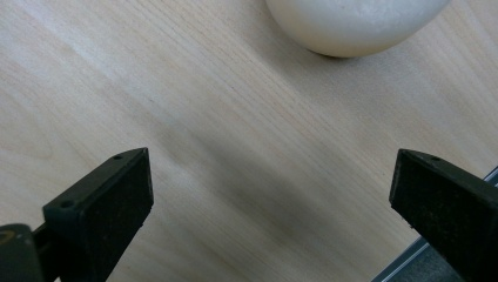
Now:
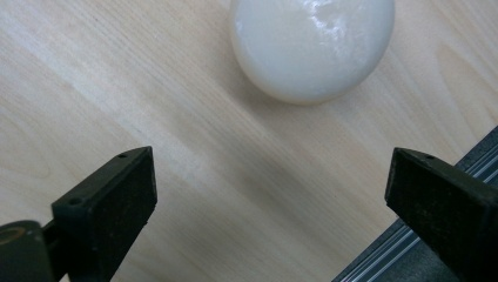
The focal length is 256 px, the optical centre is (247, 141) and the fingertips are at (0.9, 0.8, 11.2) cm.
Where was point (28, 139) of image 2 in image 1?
[26, 113]
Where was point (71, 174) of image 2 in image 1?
[75, 153]
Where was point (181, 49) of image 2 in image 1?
[198, 0]
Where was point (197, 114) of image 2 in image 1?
[219, 78]
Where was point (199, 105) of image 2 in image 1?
[220, 67]
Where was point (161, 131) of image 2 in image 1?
[177, 99]
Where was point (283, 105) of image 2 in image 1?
[321, 63]
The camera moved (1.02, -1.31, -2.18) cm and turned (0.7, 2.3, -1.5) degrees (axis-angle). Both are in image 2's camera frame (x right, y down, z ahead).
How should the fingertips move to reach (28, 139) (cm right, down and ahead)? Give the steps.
In image 1: (26, 113)
Lens distortion: small
With the camera's turn undone = (26, 113) rotated by (-0.7, -2.3, 1.5) degrees = (9, 109)
Shift in y = 109 - 139 = -30 px
Pixels from centre = 109 - 141 = -32 px
Depth = (focal length · move down - pixels from centre · move ahead) / shift = (256 · (-1.31) - (-32) · (-2.18)) / (-30) = (-335.36 - 69.76) / (-30) = -405.12 / (-30) = 13.5 cm
Right of the camera ≈ -11.7 cm
Down from the camera ≈ -0.1 cm
Offset = (right, down, depth) - fingertips = (-11.7, -0.1, 13.5) - (0.9, 0.8, 11.2) = (-12.6, -0.9, 2.3) cm
Between the fingers? no
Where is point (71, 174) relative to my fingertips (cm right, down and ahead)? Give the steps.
In image 1: (75, 153)
Lens distortion: small
With the camera's turn undone = (75, 153) rotated by (-0.7, -2.3, 1.5) degrees = (59, 152)
Shift in y = 152 - 174 = -22 px
Pixels from centre = 152 - 141 = 11 px
Depth = (focal length · move down - pixels from centre · move ahead) / shift = (256 · (-1.31) - 11 · (-2.18)) / (-22) = (-335.36 - (-23.98)) / (-22) = -311.38 / (-22) = 14.2 cm
Right of the camera ≈ -10.0 cm
Down from the camera ≈ 1.8 cm
Offset = (right, down, depth) - fingertips = (-10.0, 1.8, 14.2) - (0.9, 0.8, 11.2) = (-10.9, 1.0, 3.0) cm
Between the fingers? no
